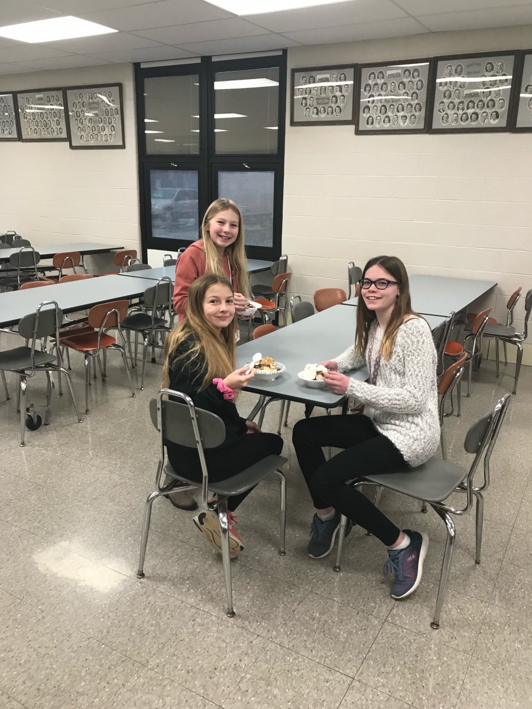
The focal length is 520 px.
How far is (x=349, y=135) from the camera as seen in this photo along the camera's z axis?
5.06 meters

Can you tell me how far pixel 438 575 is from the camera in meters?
2.04

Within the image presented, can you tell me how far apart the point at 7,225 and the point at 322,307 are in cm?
589

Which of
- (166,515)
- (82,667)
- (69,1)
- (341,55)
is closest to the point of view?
(82,667)

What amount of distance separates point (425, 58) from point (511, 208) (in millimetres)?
1505

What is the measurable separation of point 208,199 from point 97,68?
2139 millimetres

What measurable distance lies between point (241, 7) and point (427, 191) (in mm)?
2187

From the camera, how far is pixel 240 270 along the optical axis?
2.59 meters

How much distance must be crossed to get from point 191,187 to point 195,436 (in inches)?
202

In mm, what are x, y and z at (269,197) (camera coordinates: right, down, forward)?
(36, -1725, 5758)

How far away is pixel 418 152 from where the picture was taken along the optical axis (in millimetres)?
4773

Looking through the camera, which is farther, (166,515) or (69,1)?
(69,1)

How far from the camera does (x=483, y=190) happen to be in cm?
458

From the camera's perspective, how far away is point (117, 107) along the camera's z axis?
6309 millimetres

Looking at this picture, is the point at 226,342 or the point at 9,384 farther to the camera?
the point at 9,384

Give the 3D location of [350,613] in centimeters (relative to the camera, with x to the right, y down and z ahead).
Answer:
(30, 91, 184)

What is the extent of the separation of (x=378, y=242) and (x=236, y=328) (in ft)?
11.3

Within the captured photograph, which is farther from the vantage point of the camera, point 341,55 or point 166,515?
point 341,55

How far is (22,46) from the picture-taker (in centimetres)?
546

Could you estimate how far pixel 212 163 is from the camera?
19.6 ft

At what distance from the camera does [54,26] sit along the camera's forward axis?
15.5ft

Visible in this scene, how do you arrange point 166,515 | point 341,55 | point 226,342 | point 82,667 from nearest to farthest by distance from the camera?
1. point 82,667
2. point 226,342
3. point 166,515
4. point 341,55

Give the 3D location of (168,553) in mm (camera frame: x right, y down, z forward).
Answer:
(-398, 812, 2133)
